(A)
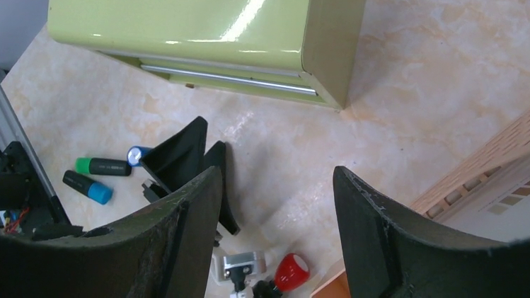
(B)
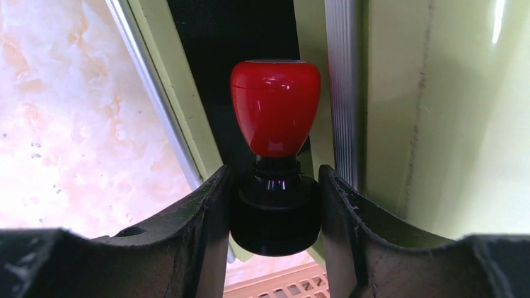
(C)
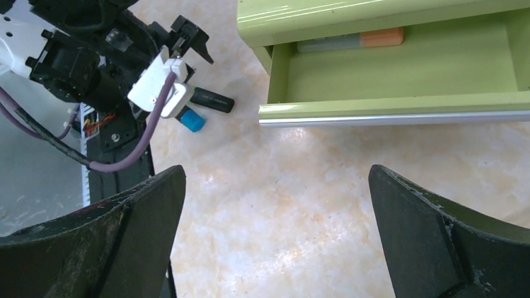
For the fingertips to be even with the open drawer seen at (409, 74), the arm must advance 17.1 cm.
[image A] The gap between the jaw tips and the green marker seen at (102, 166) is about 43.6 cm.
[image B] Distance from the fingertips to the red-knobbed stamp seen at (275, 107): 4.7 cm.
